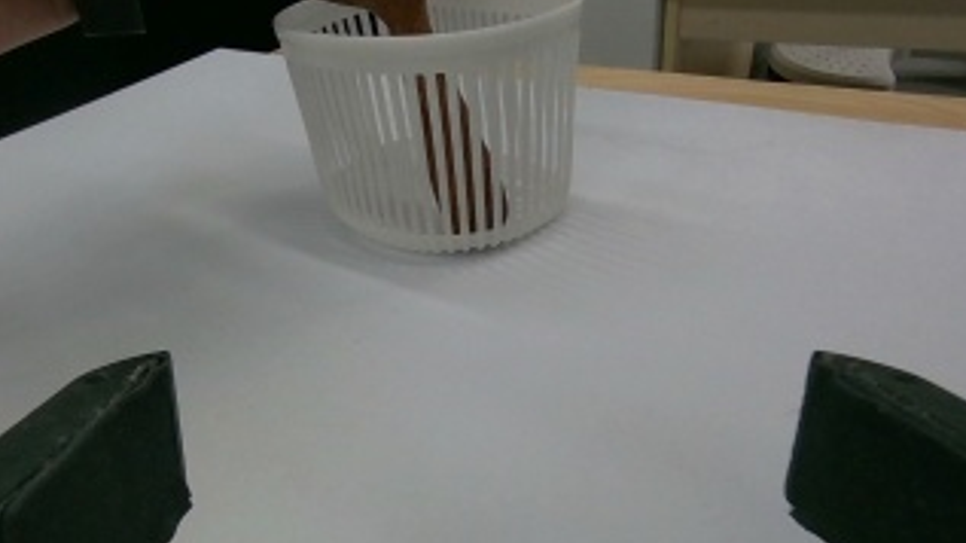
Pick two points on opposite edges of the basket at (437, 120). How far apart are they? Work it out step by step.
Actual size ≈ 11.6 cm
Edges: (302, 117), (574, 109)
Apparent size = √((574 - 302)² + (117 - 109)²) = 272 px
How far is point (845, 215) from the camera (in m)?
0.28
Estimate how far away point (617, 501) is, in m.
0.18
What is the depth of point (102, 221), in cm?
38.3
